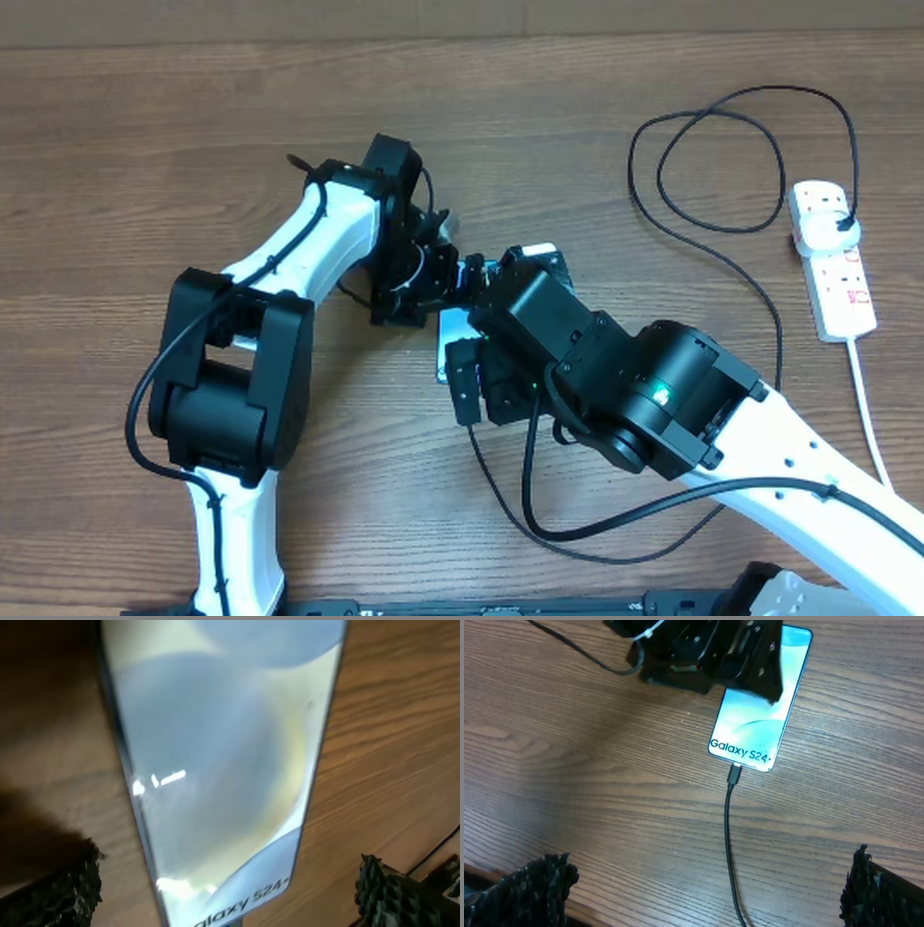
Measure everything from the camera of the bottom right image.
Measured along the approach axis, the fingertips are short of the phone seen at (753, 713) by 237 millimetres.
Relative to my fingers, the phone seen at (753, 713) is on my right.
